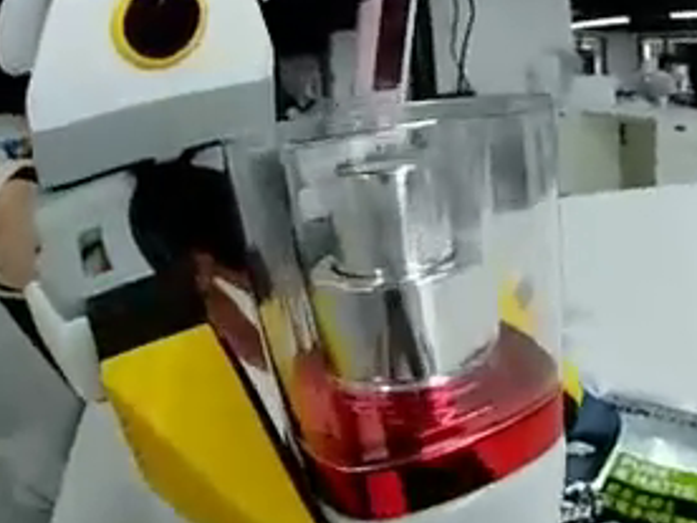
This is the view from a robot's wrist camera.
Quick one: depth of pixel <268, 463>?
8 cm
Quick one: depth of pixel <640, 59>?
485 cm
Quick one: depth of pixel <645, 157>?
329 cm
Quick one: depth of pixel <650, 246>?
50 cm
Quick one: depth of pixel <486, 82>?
429 cm
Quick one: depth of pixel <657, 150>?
260 cm
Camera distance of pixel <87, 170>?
14 cm
